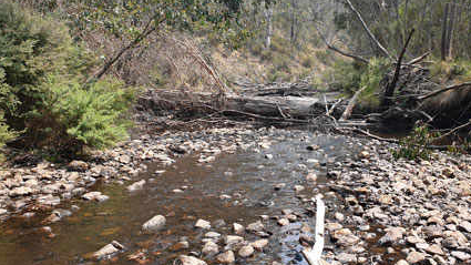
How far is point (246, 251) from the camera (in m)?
2.623
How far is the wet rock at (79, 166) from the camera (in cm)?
460.2
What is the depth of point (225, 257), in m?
2.529
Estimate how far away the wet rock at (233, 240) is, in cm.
282.0
